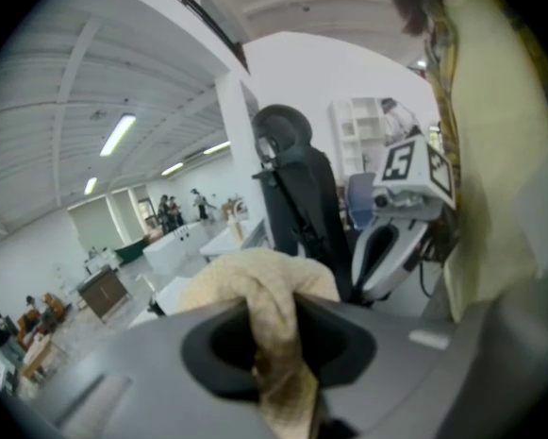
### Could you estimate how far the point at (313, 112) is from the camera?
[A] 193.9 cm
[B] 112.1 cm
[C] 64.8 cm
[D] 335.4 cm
[A] 193.9 cm

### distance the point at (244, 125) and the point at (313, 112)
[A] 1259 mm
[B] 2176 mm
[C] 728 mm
[A] 1259 mm

